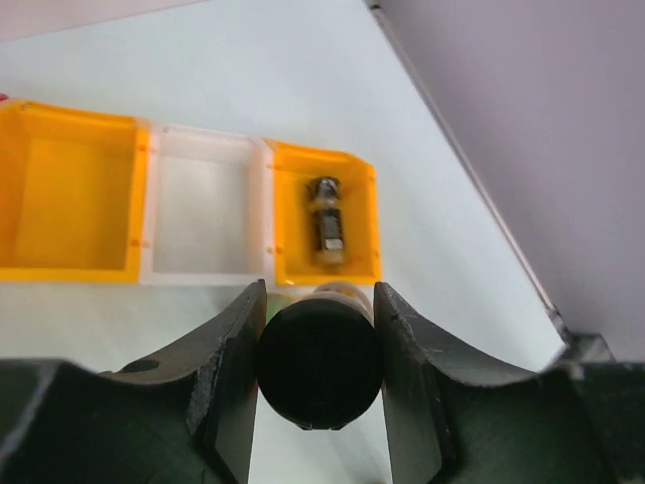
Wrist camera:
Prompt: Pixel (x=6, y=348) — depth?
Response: 34.7 cm

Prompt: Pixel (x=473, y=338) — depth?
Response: 56.9 cm

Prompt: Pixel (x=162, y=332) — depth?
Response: 40.2 cm

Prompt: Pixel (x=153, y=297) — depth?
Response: 40.6 cm

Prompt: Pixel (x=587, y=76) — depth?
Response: 51.9 cm

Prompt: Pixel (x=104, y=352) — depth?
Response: 37.7 cm

